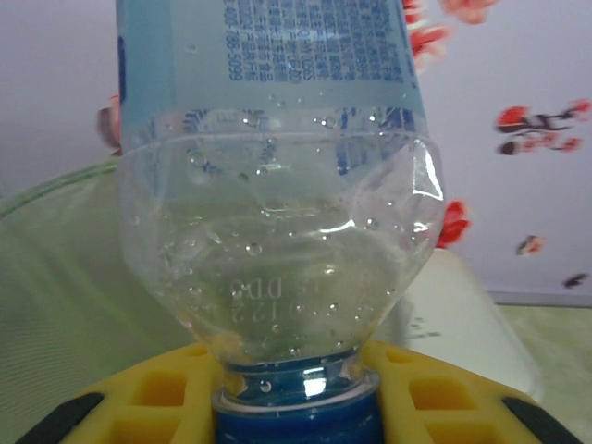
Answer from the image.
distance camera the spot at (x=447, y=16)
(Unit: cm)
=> 34.5 centimetres.
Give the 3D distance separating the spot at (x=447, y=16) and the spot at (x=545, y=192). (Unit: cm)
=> 29.1 centimetres.
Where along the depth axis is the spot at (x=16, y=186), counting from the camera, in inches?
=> 17.5 inches.
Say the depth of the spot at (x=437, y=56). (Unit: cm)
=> 37.0 centimetres.
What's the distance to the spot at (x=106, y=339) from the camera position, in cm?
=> 32.6 centimetres.
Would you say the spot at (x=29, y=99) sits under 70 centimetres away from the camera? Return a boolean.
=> True
